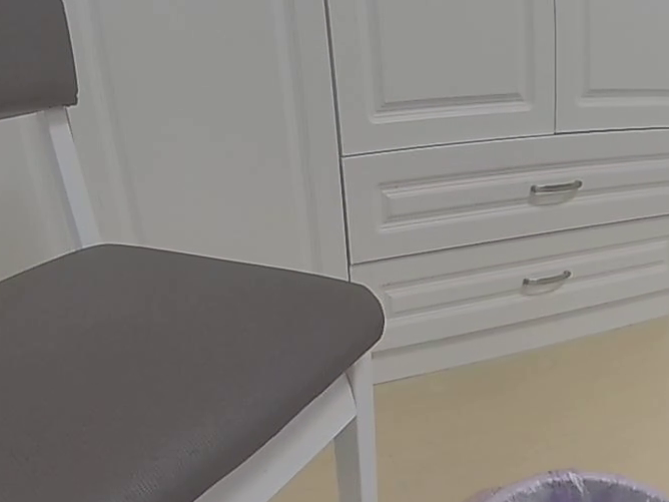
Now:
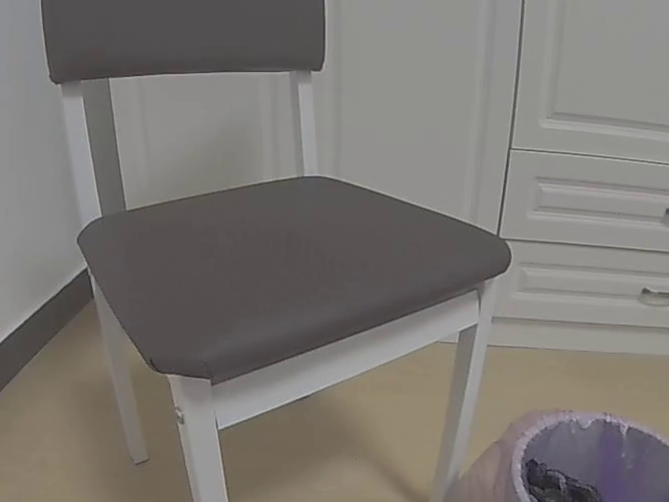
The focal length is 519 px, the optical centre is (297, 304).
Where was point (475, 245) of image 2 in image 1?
[332, 311]
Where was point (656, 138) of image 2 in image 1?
[504, 111]
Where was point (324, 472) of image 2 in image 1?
out of view
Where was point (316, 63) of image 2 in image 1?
[68, 94]
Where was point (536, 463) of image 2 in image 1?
out of view
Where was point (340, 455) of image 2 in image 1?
out of view
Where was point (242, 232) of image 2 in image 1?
out of view
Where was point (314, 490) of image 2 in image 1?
out of view
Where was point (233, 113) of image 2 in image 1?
out of view
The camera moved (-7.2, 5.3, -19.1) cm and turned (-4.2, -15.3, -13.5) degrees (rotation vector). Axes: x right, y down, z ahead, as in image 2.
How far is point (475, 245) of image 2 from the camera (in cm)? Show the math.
Same point in image 1: (332, 311)
Lens distortion: small
Corrected for the turn = (332, 311) rotated by (4.2, 15.3, 13.5) degrees = (478, 298)
Disparity in y = 298 - 245 = 53 px
Pixels from centre = 298 - 304 = -6 px
Depth = (focal length · move down - pixels from centre · move ahead) / disparity = (519 · 5.3 - (-6) · (-19.1)) / 53 = (2750.7 - 114.6) / 53 = 2636.1 / 53 = 49.7 cm
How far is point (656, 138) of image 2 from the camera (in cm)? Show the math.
Same point in image 1: (504, 111)
Lens distortion: too large to triangulate
Estimated depth ≈ 85.1 cm
